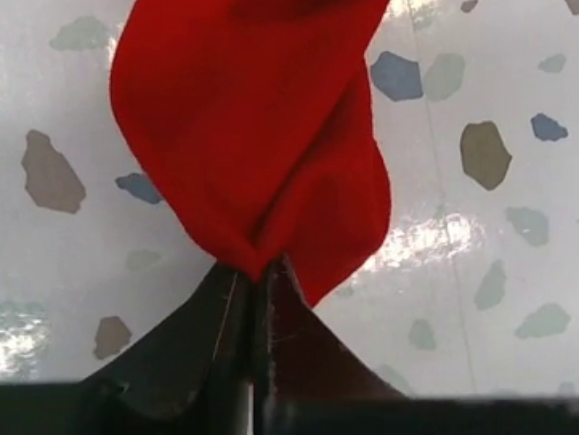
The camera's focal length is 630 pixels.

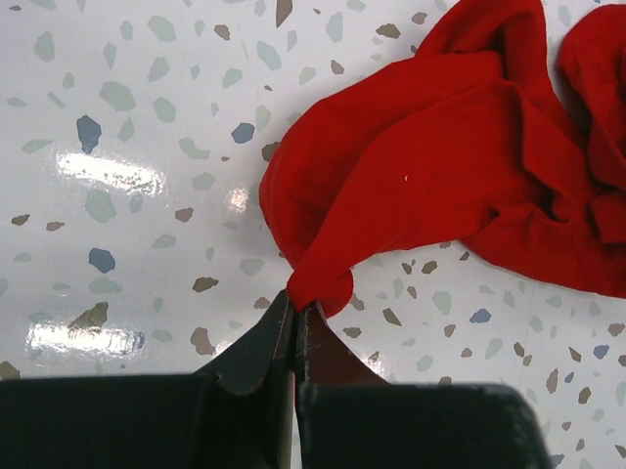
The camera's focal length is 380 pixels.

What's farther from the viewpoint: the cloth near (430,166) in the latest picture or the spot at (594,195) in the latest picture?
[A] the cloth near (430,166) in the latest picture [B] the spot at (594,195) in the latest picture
[B]
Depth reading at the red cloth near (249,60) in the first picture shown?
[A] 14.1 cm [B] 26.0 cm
[A]
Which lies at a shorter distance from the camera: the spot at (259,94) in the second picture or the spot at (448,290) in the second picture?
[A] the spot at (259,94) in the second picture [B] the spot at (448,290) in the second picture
[A]
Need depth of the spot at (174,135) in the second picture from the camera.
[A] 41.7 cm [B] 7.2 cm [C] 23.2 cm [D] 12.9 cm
[C]
